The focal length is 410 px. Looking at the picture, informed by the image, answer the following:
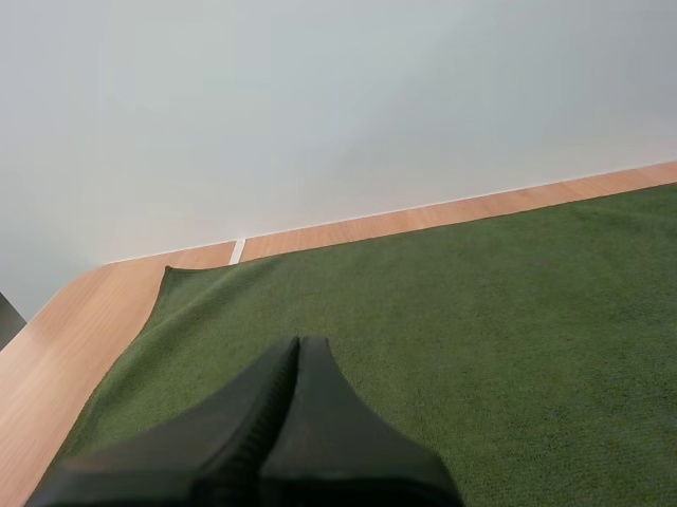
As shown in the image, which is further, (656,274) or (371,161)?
(371,161)

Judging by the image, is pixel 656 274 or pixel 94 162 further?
pixel 94 162

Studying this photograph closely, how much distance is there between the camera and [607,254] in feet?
1.126

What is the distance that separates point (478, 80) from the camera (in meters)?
0.414

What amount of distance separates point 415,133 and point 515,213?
0.136 m

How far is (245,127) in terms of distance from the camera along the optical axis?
43.4 cm

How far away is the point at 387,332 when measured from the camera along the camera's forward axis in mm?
314

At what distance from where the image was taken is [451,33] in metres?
0.390

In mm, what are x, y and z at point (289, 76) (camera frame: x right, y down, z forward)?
(-56, -174, 407)

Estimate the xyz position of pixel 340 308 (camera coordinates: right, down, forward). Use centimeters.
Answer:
(-0.4, 4.9, 34.9)

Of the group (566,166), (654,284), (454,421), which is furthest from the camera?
(566,166)

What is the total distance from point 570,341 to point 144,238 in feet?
1.526

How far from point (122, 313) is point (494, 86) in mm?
445

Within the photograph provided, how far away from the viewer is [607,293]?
0.305 m

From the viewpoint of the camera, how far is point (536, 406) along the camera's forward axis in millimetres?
240

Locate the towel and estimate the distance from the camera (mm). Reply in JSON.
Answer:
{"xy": [508, 318], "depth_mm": 303}

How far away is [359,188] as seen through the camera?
1.558ft

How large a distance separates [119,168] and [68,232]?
118 millimetres
